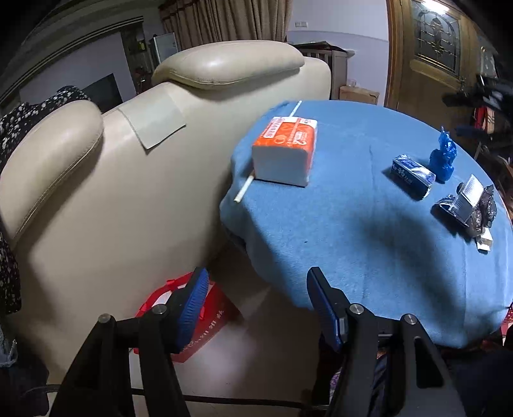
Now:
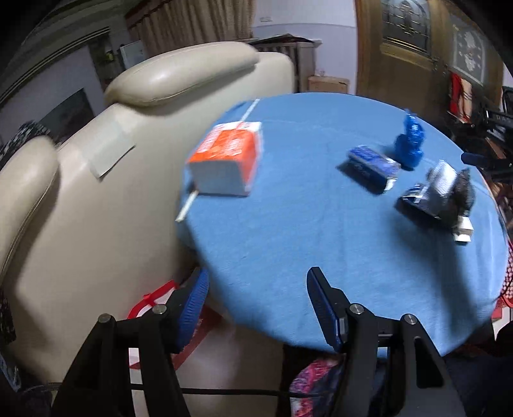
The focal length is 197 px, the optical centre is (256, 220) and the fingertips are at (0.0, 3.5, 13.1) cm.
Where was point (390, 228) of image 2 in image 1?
[427, 232]
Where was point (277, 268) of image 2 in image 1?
[336, 255]
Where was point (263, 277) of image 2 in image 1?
[324, 262]
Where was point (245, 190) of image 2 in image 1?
[306, 180]
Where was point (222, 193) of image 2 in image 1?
[279, 181]
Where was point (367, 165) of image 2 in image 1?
[410, 172]
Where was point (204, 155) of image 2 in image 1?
[271, 141]
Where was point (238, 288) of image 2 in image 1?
[300, 271]
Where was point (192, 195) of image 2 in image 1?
[248, 179]
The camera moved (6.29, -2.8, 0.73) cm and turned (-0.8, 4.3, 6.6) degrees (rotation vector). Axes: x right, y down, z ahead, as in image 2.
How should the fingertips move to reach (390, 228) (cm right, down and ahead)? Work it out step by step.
In image 1: (427, 232)
Lens distortion: too large to triangulate
Depth ≈ 23.9 cm
Right of the camera ≈ 19.6 cm
Down from the camera ≈ 1.2 cm
From the fingertips = (right, down, depth) - fingertips = (19.6, 1.2, 23.9) - (0.0, 3.5, 13.1) = (19.6, -2.3, 10.8) cm
Between the fingers? no
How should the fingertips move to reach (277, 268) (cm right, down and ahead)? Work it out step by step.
In image 1: (336, 255)
Lens distortion: too large to triangulate
Depth ≈ 22.9 cm
Right of the camera = (x - centre x) · depth / focal length = (277 - 256) · 22.9 / 197 = 2.4 cm
Down from the camera = (y - centre y) · depth / focal length = (268 - 220) · 22.9 / 197 = 5.6 cm
From the fingertips = (right, down, depth) - fingertips = (2.4, 5.6, 22.9) - (0.0, 3.5, 13.1) = (2.4, 2.1, 9.8) cm
Between the fingers? no
